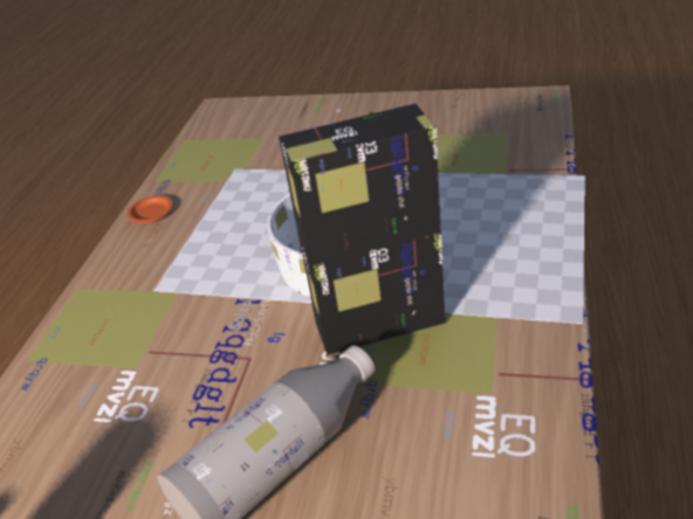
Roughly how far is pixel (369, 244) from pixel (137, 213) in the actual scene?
around 42.3 cm
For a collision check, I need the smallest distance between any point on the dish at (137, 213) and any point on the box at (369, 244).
around 29.5 cm
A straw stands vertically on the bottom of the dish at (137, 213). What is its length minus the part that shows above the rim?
around 0.7 cm
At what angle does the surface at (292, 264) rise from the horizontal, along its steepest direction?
around 87°
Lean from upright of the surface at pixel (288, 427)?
around 48°
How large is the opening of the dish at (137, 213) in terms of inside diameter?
around 5.0 cm
